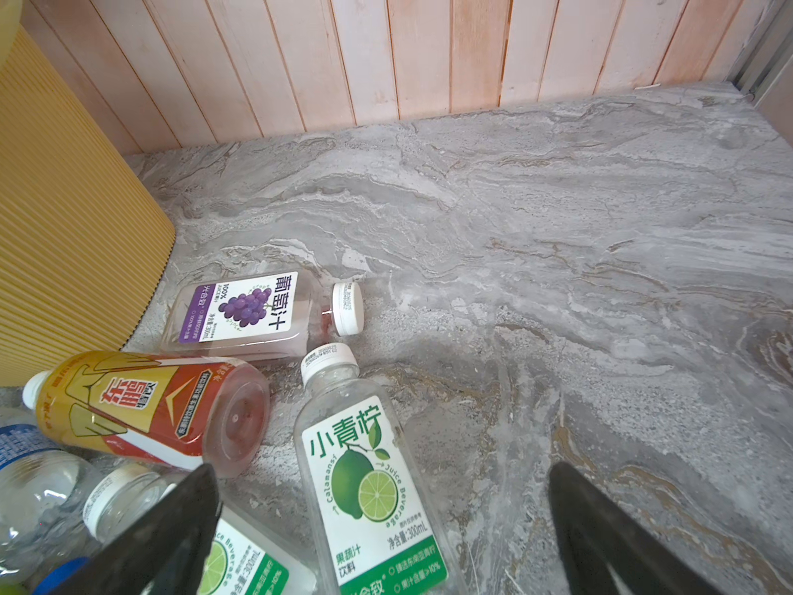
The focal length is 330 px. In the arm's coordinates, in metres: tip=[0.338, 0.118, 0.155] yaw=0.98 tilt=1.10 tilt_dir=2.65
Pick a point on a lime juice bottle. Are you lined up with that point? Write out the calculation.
Lime juice bottle: at (383, 548)
Going straight down, the gripper lands at: (413, 511)
Error right in the image: about -0.017 m
Error up in the image: about -0.015 m
Image right, in the arm's axes = (cos(yaw), sin(yaw)) = (cos(0.98), sin(0.98)) = (0.557, 0.830)
Image up, in the arm's axes = (-sin(yaw), cos(yaw)) = (-0.830, 0.557)
Move = error right * image right + error up * image up = -0.017 * (0.557, 0.830) + (-0.015) * (-0.830, 0.557) = (0.003, -0.022) m
Goal = tip + move = (0.338, 0.118) + (0.003, -0.022) = (0.341, 0.096) m
Distance to move = sqrt(0.003^2 + (-0.022)^2) = 0.022 m
Lined up (within 0.02 m)? 0.022 >= 0.02, so no
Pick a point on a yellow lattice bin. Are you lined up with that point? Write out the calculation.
Yellow lattice bin: at (53, 234)
Going straight down, the gripper lands at: (413, 511)
Error right in the image: about -0.258 m
Error up in the image: about 0.170 m
Image right, in the arm's axes = (cos(yaw), sin(yaw)) = (cos(0.98), sin(0.98)) = (0.557, 0.830)
Image up, in the arm's axes = (-sin(yaw), cos(yaw)) = (-0.830, 0.557)
Move = error right * image right + error up * image up = -0.258 * (0.557, 0.830) + 0.170 * (-0.830, 0.557) = (-0.285, -0.119) m
Goal = tip + move = (0.338, 0.118) + (-0.285, -0.119) = (0.053, -0.001) m
Distance to move = sqrt((-0.285)^2 + (-0.119)^2) = 0.309 m
Lined up (within 0.02 m)? 0.309 >= 0.02, so no
